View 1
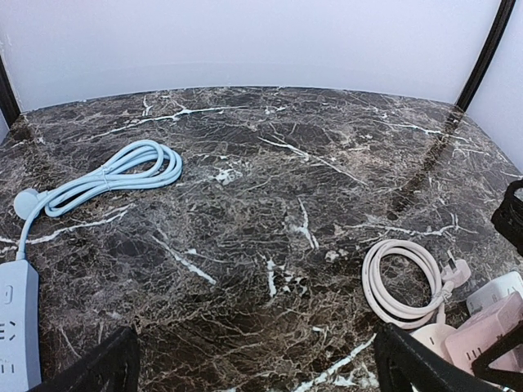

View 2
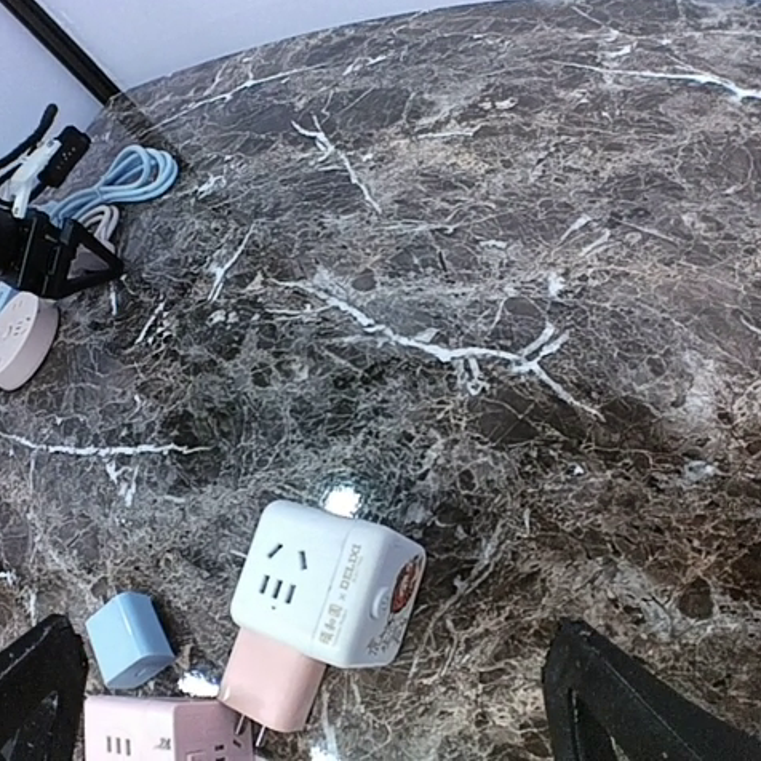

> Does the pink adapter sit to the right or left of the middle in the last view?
left
